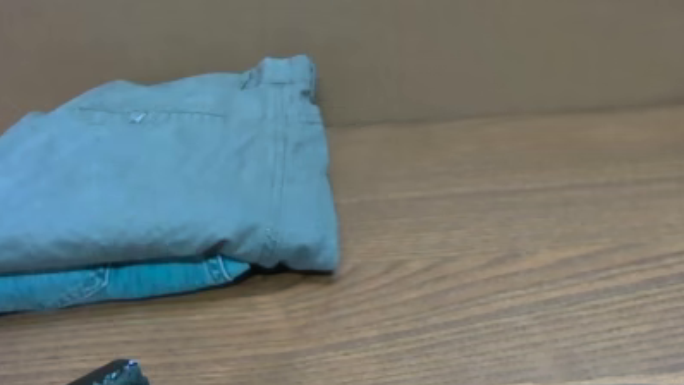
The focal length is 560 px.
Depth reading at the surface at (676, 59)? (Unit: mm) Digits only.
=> 561
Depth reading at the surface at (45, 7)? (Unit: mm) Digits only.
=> 576
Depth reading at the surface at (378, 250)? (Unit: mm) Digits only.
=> 416
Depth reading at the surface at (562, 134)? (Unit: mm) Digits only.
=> 552
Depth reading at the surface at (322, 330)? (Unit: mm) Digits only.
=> 351
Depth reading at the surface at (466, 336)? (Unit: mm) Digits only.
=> 329
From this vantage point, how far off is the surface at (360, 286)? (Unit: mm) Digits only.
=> 383
